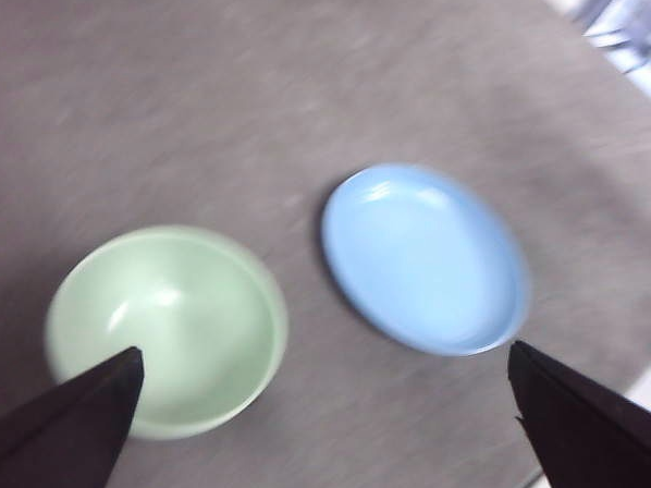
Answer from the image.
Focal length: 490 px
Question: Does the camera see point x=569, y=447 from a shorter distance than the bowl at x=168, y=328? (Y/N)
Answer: Y.

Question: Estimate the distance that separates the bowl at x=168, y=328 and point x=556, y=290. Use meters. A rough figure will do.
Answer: About 0.39 meters.

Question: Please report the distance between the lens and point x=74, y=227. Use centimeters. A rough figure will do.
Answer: About 38 centimeters.

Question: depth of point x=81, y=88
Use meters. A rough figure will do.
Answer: About 0.45 meters.

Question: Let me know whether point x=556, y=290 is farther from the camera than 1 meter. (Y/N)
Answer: N.

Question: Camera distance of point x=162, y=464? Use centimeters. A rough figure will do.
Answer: About 32 centimeters.

